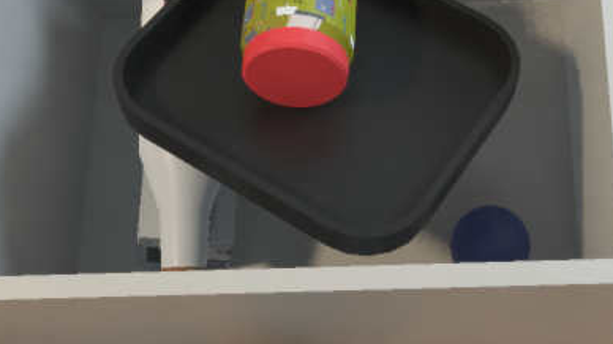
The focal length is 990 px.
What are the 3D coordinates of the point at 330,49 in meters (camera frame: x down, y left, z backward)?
(-0.069, -0.014, -0.561)

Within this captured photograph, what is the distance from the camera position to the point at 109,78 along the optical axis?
823mm

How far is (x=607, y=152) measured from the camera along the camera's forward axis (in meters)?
0.530

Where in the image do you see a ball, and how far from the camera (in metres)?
(490,237), 0.664 metres

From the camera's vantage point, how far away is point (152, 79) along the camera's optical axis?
621 millimetres

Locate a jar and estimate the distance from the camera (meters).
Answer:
(300, 7), 0.564 meters

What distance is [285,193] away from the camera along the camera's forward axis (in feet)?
1.819

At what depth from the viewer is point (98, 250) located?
0.772 m

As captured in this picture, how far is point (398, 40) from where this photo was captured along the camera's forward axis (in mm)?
635

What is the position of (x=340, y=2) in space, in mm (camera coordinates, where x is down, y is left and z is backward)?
(-98, -20, -579)

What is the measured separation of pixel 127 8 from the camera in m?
0.823

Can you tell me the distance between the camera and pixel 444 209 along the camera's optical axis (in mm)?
735
